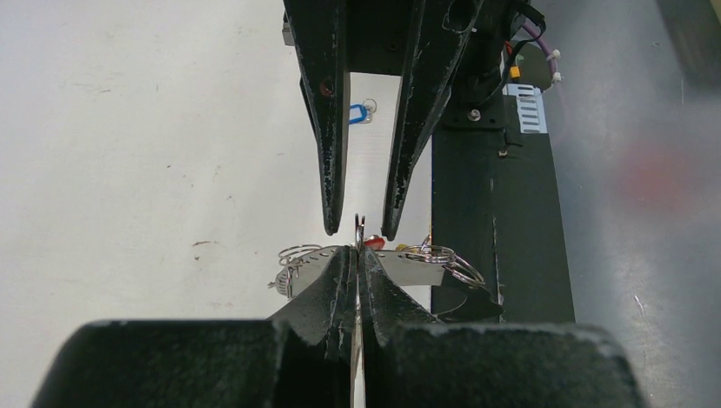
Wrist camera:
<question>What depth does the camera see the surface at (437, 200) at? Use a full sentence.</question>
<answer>The camera is separated from the surface at (437, 200) by 39.1cm.</answer>
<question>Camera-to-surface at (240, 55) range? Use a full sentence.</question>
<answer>The camera is separated from the surface at (240, 55) by 49.1cm.</answer>
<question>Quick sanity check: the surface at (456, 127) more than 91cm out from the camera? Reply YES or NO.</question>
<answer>NO.</answer>
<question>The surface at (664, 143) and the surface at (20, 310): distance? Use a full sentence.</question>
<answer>Going straight from the surface at (664, 143) to the surface at (20, 310) covers 68.7cm.</answer>
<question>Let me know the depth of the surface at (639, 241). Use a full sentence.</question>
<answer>In this image, the depth of the surface at (639, 241) is roughly 36.2cm.</answer>
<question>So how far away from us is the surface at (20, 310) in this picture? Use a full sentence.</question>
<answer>Relative to the camera, the surface at (20, 310) sits at a depth of 36.3cm.</answer>
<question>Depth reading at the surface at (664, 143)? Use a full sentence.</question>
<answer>Measured from the camera, the surface at (664, 143) is 40.8cm away.</answer>
